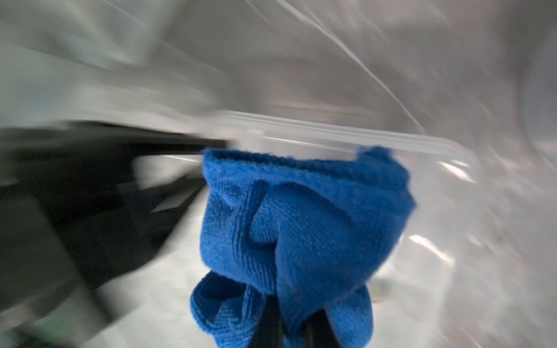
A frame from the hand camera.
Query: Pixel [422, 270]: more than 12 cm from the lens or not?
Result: Yep.
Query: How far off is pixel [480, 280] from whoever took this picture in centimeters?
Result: 17.6 cm.
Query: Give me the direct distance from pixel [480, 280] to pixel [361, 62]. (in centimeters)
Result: 21.6 cm.
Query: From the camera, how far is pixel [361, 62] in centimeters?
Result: 18.3 cm.
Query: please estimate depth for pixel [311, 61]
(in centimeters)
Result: 19.5 cm.
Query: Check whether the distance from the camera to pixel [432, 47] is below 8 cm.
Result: Nope.
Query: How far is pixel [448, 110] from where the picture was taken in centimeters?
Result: 17.0 cm.
